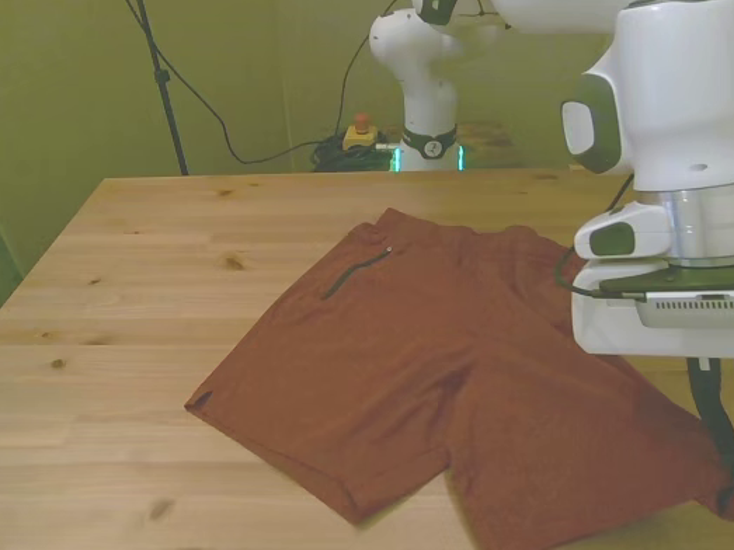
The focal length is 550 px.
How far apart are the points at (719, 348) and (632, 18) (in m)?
0.230
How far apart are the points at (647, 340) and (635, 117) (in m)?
0.161
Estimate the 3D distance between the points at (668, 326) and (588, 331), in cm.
5.4
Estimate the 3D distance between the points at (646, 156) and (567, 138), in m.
0.096
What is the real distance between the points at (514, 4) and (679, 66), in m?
0.277
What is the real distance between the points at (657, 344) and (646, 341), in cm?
0.7
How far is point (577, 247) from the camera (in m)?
0.403
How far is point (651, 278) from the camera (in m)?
0.390
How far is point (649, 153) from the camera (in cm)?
36.8
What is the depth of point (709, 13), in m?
0.331
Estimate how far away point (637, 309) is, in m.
0.399
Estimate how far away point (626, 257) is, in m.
0.384
